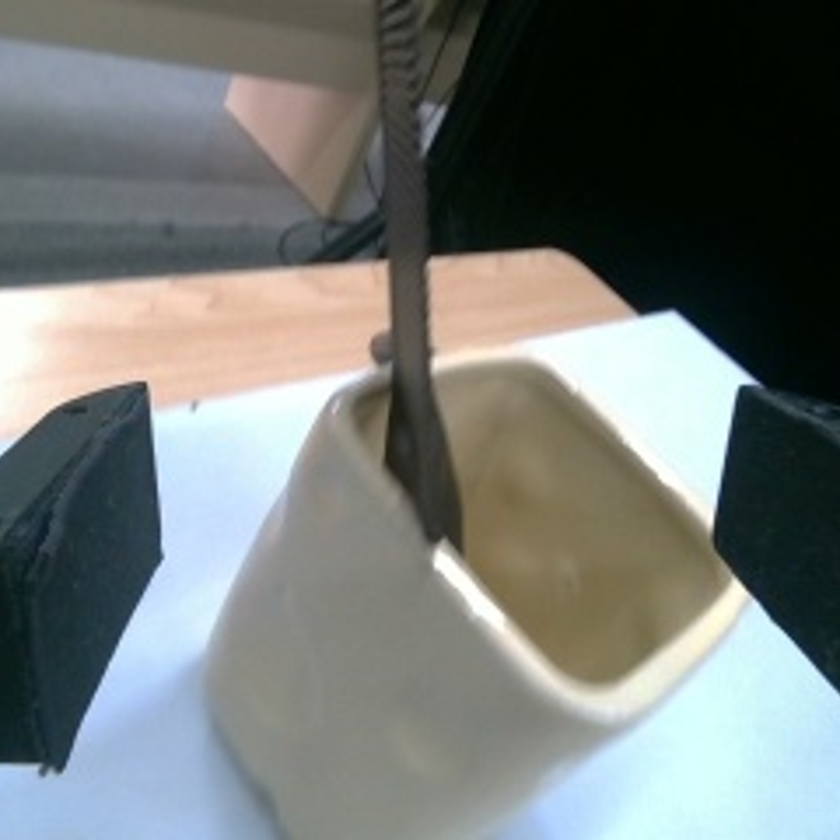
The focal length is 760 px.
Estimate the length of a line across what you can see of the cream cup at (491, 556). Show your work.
Real size ≈ 12.6 cm
Edge pixels: (266, 789), (617, 427)
Size in the image = √((617 − 266)² + (789 − 427)²) = 504 px
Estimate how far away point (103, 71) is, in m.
1.973
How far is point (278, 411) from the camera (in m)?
0.317
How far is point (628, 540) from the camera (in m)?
0.190
